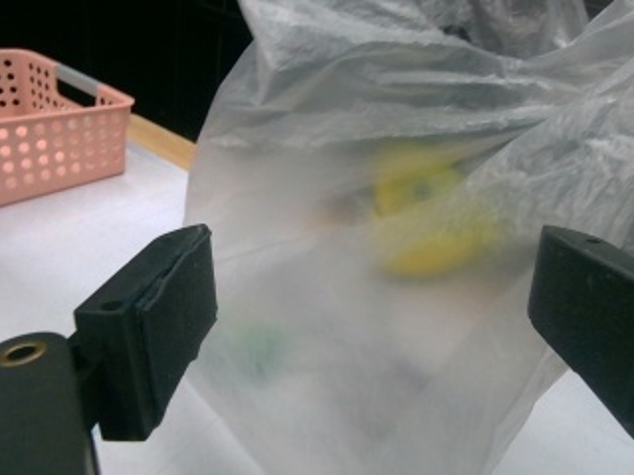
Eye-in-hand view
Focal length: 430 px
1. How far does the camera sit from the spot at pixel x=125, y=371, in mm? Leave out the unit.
70
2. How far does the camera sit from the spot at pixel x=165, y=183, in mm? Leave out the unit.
496
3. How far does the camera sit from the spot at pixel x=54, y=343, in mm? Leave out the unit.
68
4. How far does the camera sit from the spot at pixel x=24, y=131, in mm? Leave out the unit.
386
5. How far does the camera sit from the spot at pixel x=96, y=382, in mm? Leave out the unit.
68
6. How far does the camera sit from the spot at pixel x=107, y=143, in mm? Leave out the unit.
457
